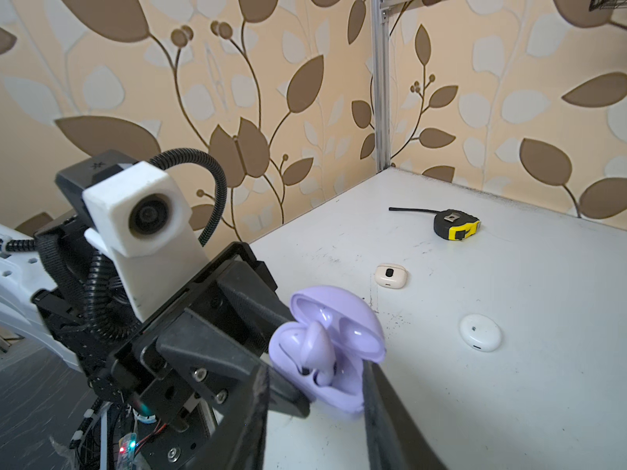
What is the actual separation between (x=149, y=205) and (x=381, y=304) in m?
0.39

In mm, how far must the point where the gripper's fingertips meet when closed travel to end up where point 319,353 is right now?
14

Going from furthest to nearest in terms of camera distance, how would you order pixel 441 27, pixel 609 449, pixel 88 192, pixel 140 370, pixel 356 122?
pixel 356 122
pixel 441 27
pixel 609 449
pixel 140 370
pixel 88 192

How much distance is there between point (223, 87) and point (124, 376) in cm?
54.7

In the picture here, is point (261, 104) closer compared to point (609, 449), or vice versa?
point (609, 449)

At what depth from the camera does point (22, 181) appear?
424 mm

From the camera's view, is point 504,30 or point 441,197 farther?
point 441,197

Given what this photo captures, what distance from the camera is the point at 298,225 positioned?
0.68m

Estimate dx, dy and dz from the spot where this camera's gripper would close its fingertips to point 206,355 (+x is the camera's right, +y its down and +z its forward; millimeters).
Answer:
(-53, 7, 36)

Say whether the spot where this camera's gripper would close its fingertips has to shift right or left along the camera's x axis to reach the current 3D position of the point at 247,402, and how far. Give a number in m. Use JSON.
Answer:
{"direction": "left", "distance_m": 0.019}

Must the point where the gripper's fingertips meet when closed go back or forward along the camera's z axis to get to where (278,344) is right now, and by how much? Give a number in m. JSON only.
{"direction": "forward", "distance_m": 0.026}

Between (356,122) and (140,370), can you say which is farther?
(356,122)

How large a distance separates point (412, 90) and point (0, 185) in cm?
88.5

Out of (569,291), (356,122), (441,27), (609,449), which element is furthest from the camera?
(356,122)

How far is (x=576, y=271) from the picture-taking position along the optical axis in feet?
1.42

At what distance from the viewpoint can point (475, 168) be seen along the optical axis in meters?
0.68

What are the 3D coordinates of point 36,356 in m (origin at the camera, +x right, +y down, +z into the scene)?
(-0.506, 0.206, 0.480)

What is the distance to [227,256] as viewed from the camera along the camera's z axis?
20.0 centimetres

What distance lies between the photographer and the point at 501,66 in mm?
546

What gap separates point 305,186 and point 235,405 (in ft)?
2.36

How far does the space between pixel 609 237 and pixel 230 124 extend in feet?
2.50

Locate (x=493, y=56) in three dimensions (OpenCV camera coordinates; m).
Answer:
(0.378, -0.350, 0.550)

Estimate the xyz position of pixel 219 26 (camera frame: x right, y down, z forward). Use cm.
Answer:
(-18.4, -37.8, 50.3)

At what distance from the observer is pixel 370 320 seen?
0.11 metres

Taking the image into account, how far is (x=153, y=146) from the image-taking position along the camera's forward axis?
1.678 ft

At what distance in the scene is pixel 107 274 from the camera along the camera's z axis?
15.4 centimetres

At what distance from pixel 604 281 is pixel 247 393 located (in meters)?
0.57
